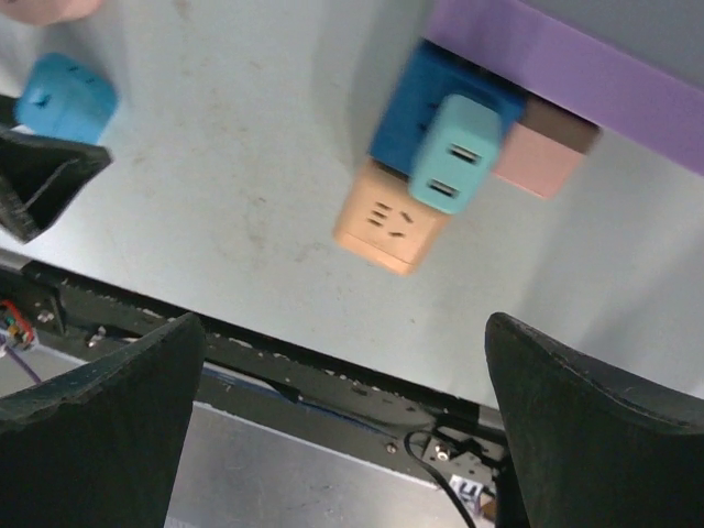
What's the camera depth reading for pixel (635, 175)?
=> 284mm
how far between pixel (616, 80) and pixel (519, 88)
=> 42mm
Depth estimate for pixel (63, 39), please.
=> 328mm
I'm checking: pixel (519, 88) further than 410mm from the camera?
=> no
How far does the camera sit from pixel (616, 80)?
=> 215mm
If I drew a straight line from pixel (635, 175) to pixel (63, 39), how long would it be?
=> 391mm
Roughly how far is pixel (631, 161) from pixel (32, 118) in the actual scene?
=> 405mm
